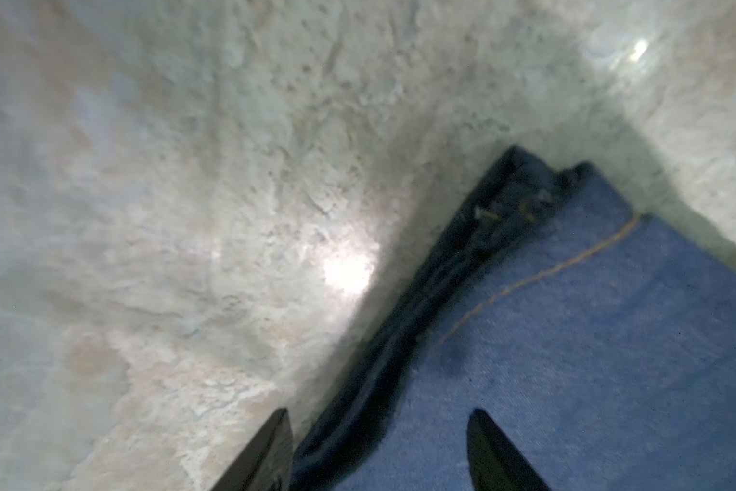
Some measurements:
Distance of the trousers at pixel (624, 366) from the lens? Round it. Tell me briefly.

Roughly 11 cm.

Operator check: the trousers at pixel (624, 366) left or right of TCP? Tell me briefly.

right

